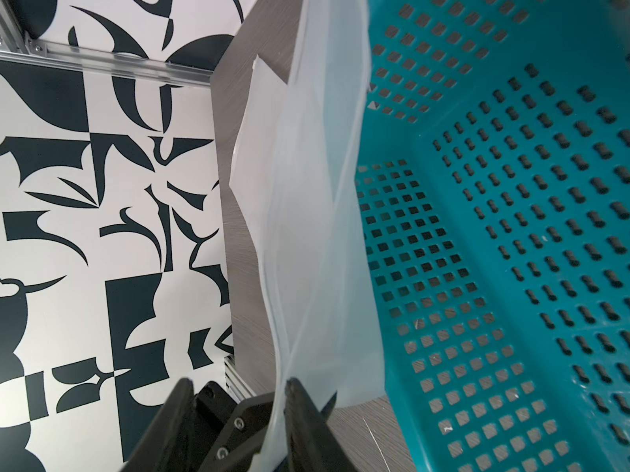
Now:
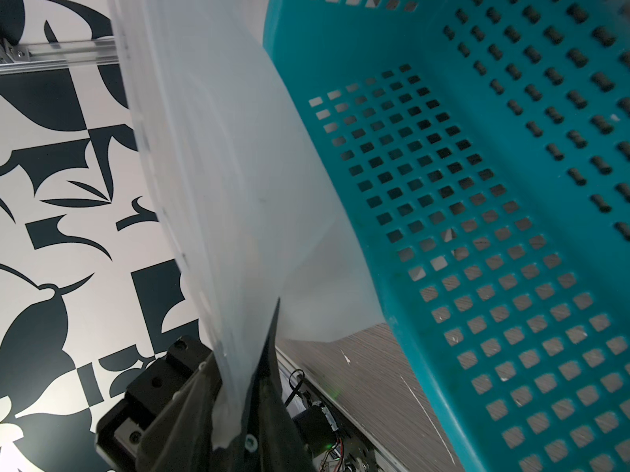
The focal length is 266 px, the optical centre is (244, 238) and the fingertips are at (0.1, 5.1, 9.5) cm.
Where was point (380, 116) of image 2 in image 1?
[382, 196]
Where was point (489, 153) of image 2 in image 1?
[458, 242]
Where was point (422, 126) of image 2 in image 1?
[411, 210]
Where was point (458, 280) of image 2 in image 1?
[440, 358]
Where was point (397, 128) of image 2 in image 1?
[393, 209]
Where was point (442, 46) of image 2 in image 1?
[430, 154]
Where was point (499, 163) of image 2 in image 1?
[465, 251]
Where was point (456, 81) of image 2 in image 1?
[439, 182]
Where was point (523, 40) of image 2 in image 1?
[488, 167]
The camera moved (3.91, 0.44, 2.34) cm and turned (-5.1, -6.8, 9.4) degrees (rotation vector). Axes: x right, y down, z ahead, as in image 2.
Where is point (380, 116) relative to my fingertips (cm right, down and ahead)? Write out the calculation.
In image 1: (382, 196)
Lens distortion: small
With the camera's turn undone = (382, 196) rotated by (5.1, 6.8, -9.4) degrees = (417, 140)
Parallax in x = 417 - 380 = 37 px
Pixels from centre = 417 - 244 = 173 px
Depth = (focal length * move right - pixels from centre * move ahead) / parallax = (266 * 3.91 - 173 * 2.34) / 37 = (1040.06 - 404.82) / 37 = 635.24 / 37 = 17.2 cm
Right of the camera ≈ 8.9 cm
Down from the camera ≈ -7.4 cm
From the fingertips = (right, down, depth) - fingertips = (8.9, -7.4, 17.2) - (0.1, 5.1, 9.5) = (8.8, -12.5, 7.7) cm
Between the fingers? no
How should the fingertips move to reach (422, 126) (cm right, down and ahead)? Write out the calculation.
In image 1: (411, 210)
Lens distortion: small
With the camera's turn undone = (411, 210) rotated by (5.1, 6.8, -9.4) degrees = (453, 149)
Parallax in x = 453 - 422 = 31 px
Pixels from centre = 453 - 244 = 209 px
Depth = (focal length * move right - pixels from centre * move ahead) / parallax = (266 * 3.91 - 209 * 2.34) / 31 = (1040.06 - 489.06) / 31 = 551 / 31 = 17.8 cm
Right of the camera ≈ 12.0 cm
Down from the camera ≈ -7.0 cm
From the fingertips = (right, down, depth) - fingertips = (12.0, -7.0, 17.8) - (0.1, 5.1, 9.5) = (11.9, -12.1, 8.3) cm
Between the fingers? no
